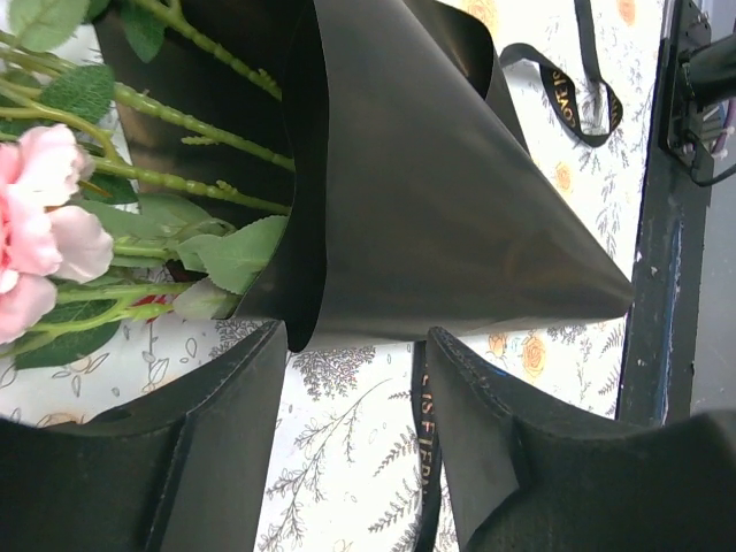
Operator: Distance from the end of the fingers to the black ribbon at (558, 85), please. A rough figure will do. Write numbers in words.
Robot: three hundred nineteen millimetres
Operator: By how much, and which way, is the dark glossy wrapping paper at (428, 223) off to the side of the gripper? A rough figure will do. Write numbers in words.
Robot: twenty-eight millimetres to the right
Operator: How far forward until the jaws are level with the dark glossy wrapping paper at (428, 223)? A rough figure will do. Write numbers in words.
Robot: forty-six millimetres
